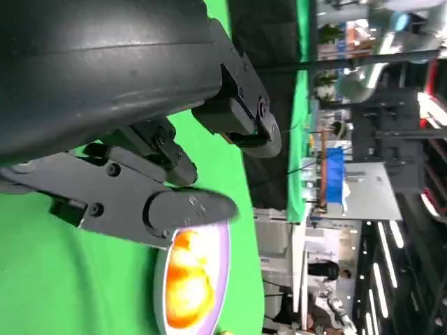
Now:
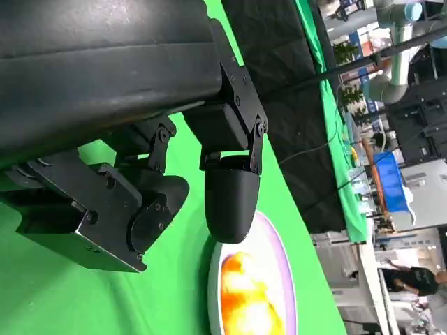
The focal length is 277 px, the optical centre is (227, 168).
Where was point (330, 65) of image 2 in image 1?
[310, 55]
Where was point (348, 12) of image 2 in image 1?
[342, 2]
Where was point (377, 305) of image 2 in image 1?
[295, 276]
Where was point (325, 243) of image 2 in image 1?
[265, 217]
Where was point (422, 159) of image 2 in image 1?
[367, 158]
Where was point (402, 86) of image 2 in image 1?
[369, 89]
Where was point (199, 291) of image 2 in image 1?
[149, 262]
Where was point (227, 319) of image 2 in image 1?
[169, 288]
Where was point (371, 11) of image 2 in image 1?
[364, 7]
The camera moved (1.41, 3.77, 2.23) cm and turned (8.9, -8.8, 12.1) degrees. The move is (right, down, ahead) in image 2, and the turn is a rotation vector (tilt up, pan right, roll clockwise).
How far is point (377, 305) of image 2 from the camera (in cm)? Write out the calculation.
Same point in image 1: (295, 276)
Lens distortion: small
Without the rotation = (295, 276) rotated by (-8.9, 8.8, -12.1) degrees = (379, 313)
Shift in y = 313 − 305 = 8 px, too small to triangulate
Depth ≈ 126.9 cm
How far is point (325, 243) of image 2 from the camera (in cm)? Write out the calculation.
Same point in image 1: (265, 217)
Lens distortion: small
Without the rotation = (265, 217) rotated by (-8.9, 8.8, -12.1) degrees = (327, 251)
Shift in y = 251 − 243 = 8 px, too small to triangulate
Depth ≈ 114.1 cm
